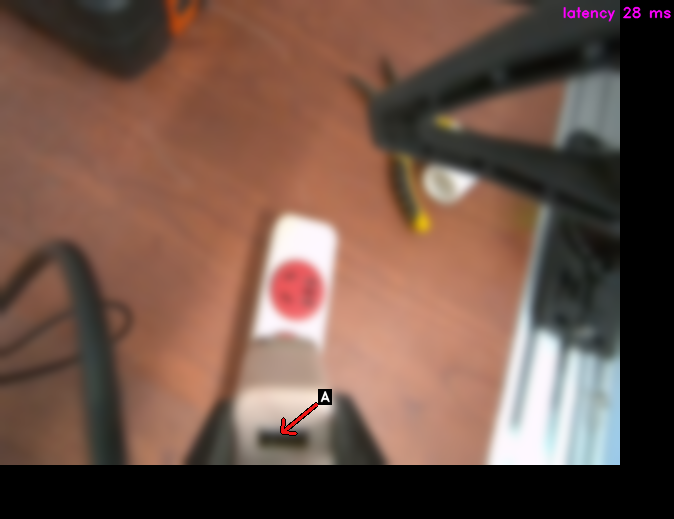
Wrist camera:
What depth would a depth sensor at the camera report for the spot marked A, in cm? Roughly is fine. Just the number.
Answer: 8
